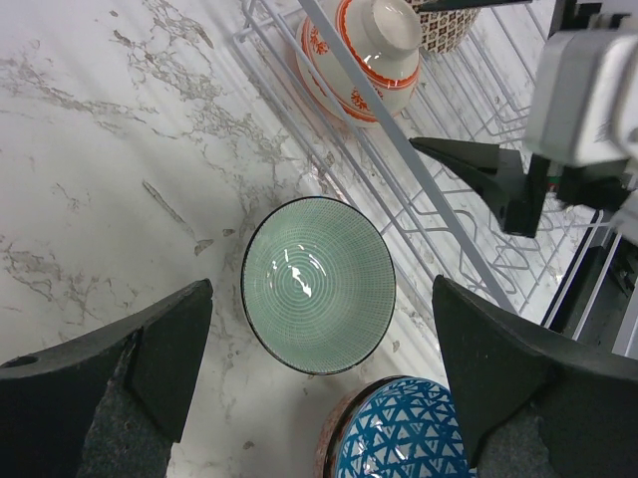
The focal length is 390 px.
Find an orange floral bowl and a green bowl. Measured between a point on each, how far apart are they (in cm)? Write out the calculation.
Orange floral bowl: pixel (380, 30), depth ≈ 27.9 cm
Green bowl: pixel (317, 271), depth ≈ 30.0 cm
Difference across the image ≈ 18.1 cm
Depth difference = 30.0 − 27.9 = 2.1 cm
Straight-line distance = √(difference across the image² + depth difference²) = √(18.1² + 2.1²) = 18.2 cm
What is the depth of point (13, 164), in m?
0.223
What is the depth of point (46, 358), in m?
0.077
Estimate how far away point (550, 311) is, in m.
0.471
